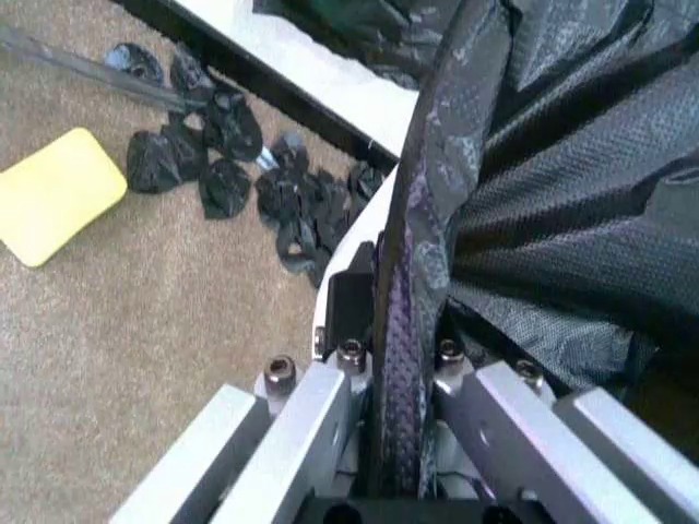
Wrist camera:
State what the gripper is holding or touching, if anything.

It is holding a fold of shiny, textured black plastic-like material.

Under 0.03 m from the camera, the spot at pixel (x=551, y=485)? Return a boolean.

false

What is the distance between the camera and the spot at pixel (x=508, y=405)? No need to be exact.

about 0.07 m

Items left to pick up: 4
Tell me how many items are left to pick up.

4 items

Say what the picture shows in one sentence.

The picture shows a gripper with black plastic-like material between its jaws, above a tan surface with a yellow object and dark crumpled pieces on it.

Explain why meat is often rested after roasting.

Resting lets the juices settle back through the meat, so less runs out when it is cut.

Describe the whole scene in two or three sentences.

A metal gripper reaches in from the bottom of the view, with crumpled black plastic-like material between its jaws and spreading across the right side. On the left, a flat yellow object with rounded corners and a cluster of scrunched dark pieces lie on a tan, carpet-like surface. A white surface with a black edge is partly visible near the top.

